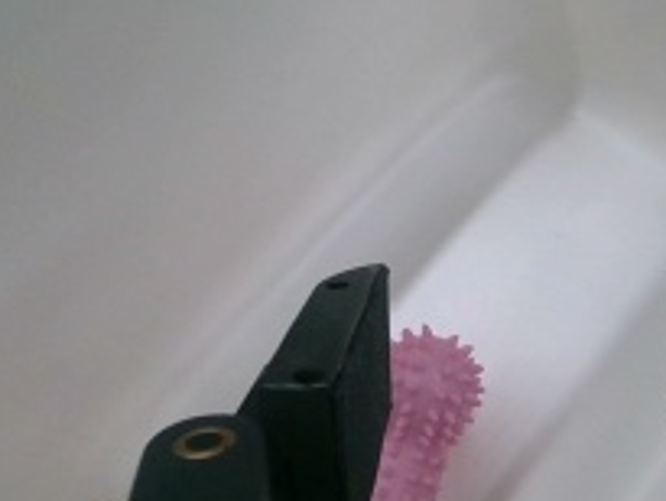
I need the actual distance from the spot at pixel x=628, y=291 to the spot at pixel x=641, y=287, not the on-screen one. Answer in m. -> roughly 0.005 m
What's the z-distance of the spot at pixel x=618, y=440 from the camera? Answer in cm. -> roughly 21.9 cm
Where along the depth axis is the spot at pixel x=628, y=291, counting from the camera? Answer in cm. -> roughly 24.0 cm
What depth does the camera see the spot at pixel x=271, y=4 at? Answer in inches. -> roughly 8.3 in
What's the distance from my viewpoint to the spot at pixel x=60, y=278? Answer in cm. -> roughly 20.8 cm
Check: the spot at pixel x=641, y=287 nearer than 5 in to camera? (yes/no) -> no
